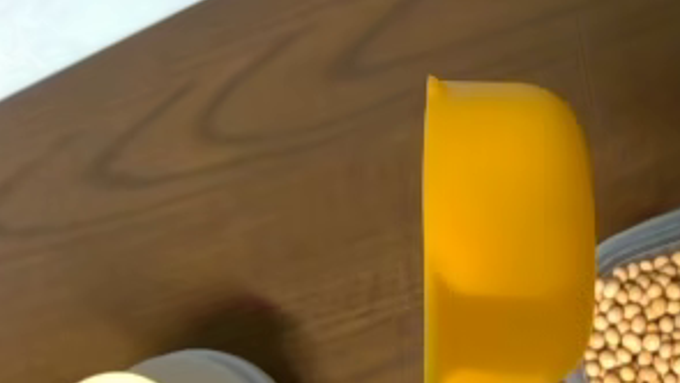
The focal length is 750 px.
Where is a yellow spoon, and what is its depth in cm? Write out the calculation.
Position in the image: (508, 178)
Endpoints: (425, 279), (593, 279)
Span in the image = 593 - 425 = 168 px
True span ≈ 2.5 cm
Distance = focal length · true span / span in the image = 750 · 2.5 / 168 = 11.2 cm
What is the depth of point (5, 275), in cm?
53.3
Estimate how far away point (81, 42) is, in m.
0.547
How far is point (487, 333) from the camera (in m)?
0.104
